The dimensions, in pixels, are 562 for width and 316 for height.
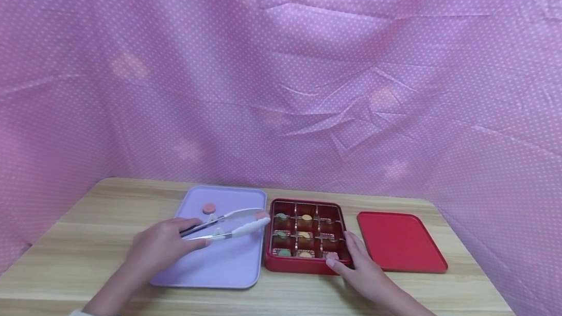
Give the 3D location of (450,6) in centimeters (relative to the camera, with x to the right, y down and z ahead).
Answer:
(35.4, -35.2, 49.2)

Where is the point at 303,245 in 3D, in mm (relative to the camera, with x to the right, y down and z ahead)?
(55, 232, 593)

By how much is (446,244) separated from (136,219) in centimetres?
77.9

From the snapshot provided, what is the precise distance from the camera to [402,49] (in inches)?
21.85

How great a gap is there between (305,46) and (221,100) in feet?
0.788

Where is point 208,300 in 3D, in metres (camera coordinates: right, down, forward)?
(-0.134, 0.293, 0.473)

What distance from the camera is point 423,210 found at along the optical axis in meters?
0.734

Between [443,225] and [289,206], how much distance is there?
44.1 centimetres

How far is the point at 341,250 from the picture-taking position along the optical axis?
22.30 inches

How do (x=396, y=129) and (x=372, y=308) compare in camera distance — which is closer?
(x=372, y=308)

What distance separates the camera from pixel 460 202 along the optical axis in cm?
69.4

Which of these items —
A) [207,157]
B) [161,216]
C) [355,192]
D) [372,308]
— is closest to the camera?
[372,308]

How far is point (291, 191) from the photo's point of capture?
0.770m

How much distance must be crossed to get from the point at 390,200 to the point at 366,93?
394 millimetres

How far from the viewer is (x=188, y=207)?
2.170 feet

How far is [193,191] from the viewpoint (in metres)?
0.711

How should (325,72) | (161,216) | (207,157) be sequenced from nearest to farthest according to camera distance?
(325,72)
(161,216)
(207,157)

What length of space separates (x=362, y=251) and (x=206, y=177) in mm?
484

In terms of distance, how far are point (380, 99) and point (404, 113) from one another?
0.077m

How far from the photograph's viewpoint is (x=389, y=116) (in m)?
0.633

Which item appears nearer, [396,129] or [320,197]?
[396,129]

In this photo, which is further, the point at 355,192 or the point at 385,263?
the point at 355,192

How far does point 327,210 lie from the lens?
2.254 ft
